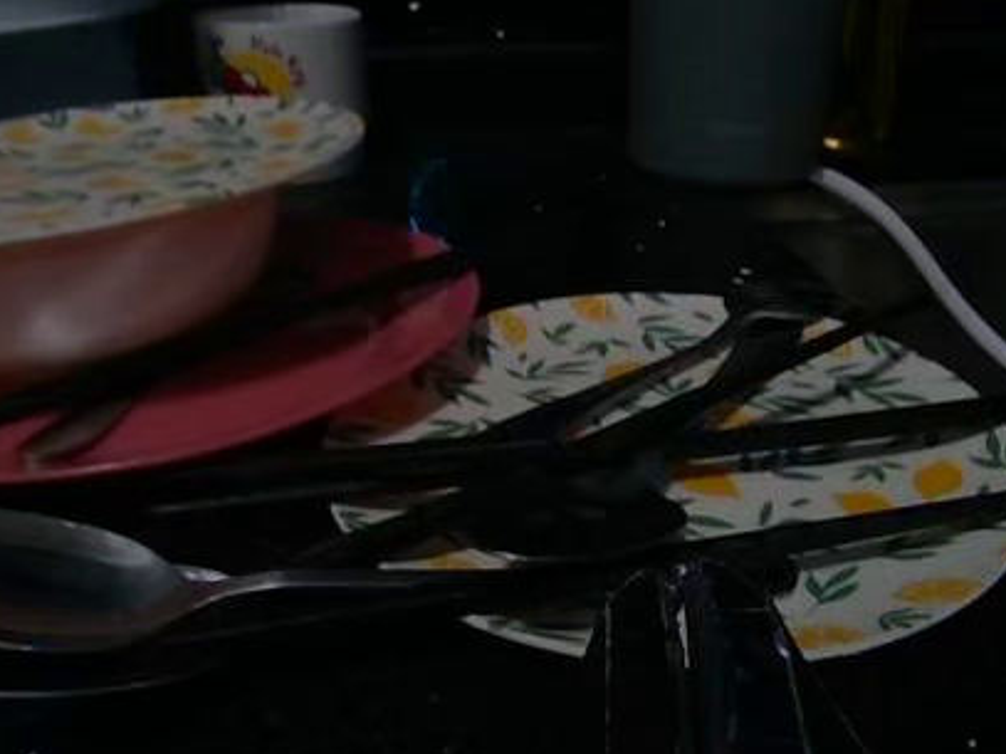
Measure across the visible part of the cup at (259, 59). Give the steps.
Actual size ≈ 7.7 cm
Edge pixels: (201, 59), (362, 59)
Size in the image = 362 - 201 = 161 px
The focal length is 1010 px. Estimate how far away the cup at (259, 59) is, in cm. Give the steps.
Depth = focal length * actual size / size in the image = 1010 * 7.7 / 161 = 48.3 cm
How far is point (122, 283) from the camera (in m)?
0.280
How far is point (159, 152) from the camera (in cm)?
35.6
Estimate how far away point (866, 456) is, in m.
0.286
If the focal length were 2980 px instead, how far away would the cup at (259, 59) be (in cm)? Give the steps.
Depth = focal length * actual size / size in the image = 2980 * 7.7 / 161 = 142.5 cm
